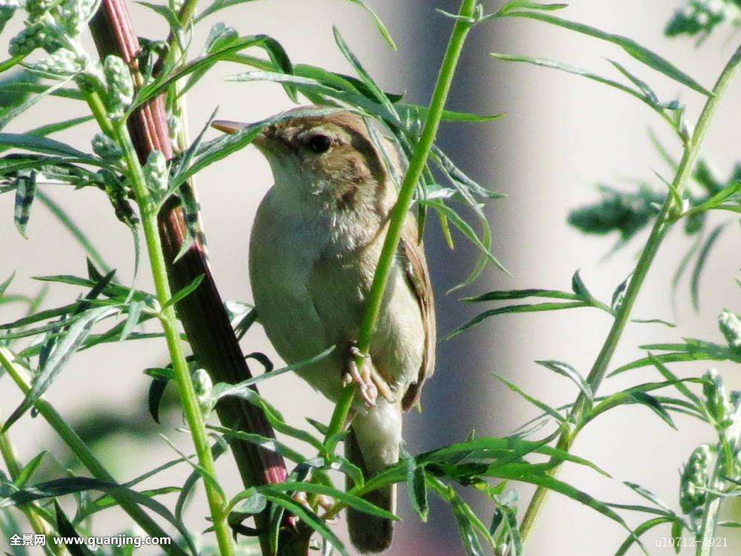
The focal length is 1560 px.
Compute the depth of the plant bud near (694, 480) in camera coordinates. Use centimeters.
42.7 centimeters
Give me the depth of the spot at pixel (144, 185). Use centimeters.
39.0 centimeters
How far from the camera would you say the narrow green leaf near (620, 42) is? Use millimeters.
408 millimeters
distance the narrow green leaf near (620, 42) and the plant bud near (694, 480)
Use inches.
4.7 inches
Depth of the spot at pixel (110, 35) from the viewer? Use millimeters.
422 millimeters
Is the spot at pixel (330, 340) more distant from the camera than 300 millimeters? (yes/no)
yes
